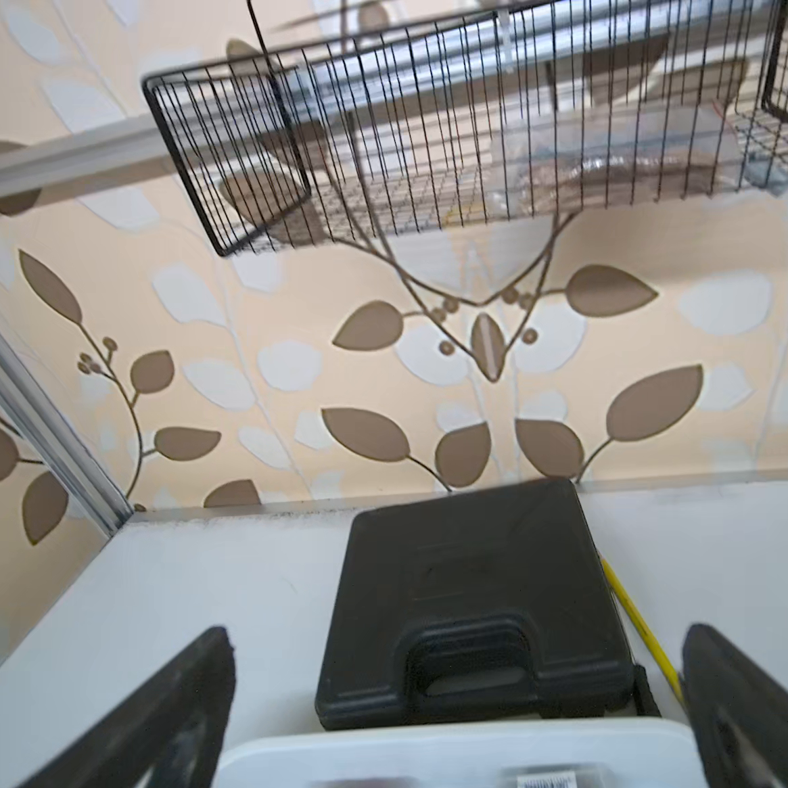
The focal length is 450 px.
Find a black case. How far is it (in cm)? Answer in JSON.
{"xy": [468, 563], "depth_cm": 39.5}
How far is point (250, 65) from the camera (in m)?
0.37
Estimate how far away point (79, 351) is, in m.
0.55
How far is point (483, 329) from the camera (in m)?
0.47
